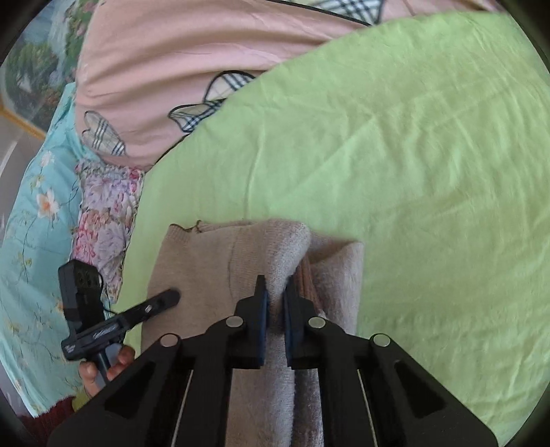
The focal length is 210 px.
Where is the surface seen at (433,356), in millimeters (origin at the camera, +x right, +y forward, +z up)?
(97, 82, -79)

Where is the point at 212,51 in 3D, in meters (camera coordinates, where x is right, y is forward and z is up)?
(-0.085, 0.213, 0.246)

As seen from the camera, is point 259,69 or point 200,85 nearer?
point 259,69

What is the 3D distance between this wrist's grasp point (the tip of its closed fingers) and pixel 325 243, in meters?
0.053

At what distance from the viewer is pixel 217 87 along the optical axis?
0.909 ft

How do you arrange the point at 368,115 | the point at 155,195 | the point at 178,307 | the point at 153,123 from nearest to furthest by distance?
the point at 368,115 → the point at 178,307 → the point at 153,123 → the point at 155,195

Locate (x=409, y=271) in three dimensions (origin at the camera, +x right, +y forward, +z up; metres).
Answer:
(0.089, 0.116, -0.029)

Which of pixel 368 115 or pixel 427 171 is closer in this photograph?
pixel 427 171

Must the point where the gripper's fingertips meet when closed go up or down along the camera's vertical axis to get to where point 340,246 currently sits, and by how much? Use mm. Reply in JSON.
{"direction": "up", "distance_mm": 22}

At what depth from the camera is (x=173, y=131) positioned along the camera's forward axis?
383 mm

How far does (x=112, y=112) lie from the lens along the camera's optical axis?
0.308 meters

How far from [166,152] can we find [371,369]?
527 millimetres

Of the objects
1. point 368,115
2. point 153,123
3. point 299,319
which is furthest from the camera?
point 153,123

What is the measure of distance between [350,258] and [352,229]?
0.027 meters

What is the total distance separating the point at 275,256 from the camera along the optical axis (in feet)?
0.388

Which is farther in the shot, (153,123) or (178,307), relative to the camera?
(153,123)

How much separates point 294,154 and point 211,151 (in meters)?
0.168

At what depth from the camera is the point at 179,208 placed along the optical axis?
33.0 centimetres

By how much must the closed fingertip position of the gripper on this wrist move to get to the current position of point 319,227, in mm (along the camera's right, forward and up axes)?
(36, 38, 36)

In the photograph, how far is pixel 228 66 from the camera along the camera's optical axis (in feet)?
0.777

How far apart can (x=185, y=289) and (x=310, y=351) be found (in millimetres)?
181

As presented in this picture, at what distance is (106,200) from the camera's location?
0.500 m

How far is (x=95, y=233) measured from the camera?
1.547ft

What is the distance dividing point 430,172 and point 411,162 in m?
0.017

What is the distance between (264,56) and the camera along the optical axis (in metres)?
0.223

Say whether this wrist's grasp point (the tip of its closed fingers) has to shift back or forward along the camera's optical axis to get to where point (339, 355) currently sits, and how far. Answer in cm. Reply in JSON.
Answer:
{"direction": "back", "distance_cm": 6.9}

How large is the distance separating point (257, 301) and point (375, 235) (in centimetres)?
9.8
